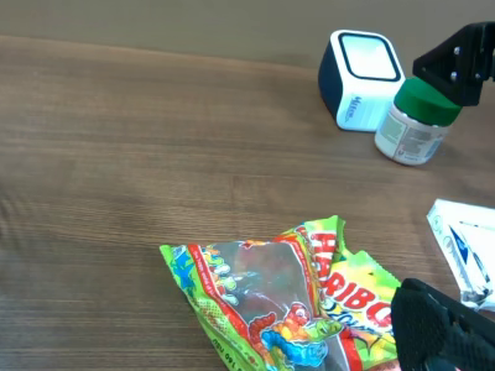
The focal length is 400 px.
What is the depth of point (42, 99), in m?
0.48
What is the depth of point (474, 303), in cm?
32.1
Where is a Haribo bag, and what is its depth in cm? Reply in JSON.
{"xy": [291, 296], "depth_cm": 26.7}
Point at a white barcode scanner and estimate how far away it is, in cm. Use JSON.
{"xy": [359, 76], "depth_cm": 49.0}
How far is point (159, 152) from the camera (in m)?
0.43
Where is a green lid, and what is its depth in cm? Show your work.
Pixel: (420, 100)
Endpoints: (400, 87), (452, 122)
Size in pixels = √((452 - 400)² + (122 - 87)²) = 63 px
True size ≈ 6.4 cm
Depth = focal length × true size / size in pixels = 400 × 6.4 / 63 = 40.6 cm
